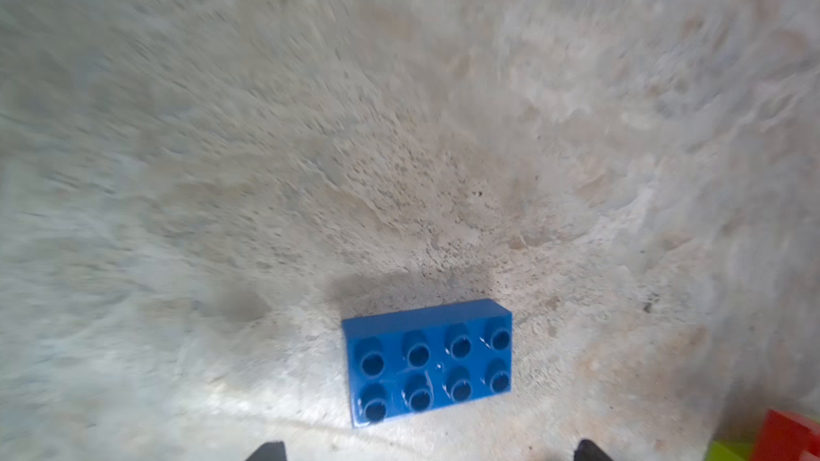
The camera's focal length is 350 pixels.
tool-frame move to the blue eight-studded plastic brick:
right: 0.1 centimeters, up: 0.2 centimeters, forward: 2.9 centimeters
